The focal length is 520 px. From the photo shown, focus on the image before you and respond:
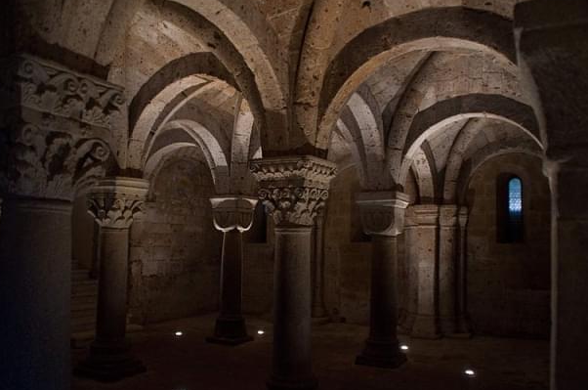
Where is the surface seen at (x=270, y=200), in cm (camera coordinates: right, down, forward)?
(-25, 6, 552)

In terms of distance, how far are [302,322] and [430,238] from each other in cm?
594

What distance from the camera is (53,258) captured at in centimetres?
289

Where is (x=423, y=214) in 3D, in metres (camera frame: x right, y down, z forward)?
(2.65, 0.40, 10.62)

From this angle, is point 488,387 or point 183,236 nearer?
point 488,387

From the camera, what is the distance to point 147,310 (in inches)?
459

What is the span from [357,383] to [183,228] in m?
7.39

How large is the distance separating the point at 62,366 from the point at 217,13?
3248mm

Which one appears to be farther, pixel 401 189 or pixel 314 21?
pixel 401 189

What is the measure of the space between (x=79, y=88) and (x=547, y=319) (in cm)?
1044

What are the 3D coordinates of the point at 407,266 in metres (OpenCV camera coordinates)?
(2.54, 1.59, 11.60)

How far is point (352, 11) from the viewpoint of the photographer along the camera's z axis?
5.23 m

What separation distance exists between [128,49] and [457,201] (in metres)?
6.99

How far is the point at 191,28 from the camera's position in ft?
17.6

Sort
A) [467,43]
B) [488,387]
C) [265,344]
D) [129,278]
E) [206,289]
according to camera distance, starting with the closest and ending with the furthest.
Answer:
[467,43], [488,387], [265,344], [129,278], [206,289]

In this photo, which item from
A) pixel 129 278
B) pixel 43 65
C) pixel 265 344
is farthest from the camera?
pixel 129 278

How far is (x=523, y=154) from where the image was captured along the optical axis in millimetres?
11085

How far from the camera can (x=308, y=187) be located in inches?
212

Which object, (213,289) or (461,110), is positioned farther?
(213,289)

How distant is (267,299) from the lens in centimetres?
1339

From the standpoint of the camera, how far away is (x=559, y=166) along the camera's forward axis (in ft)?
8.41

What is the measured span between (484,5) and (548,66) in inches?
90.5

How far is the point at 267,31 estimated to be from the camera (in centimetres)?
517
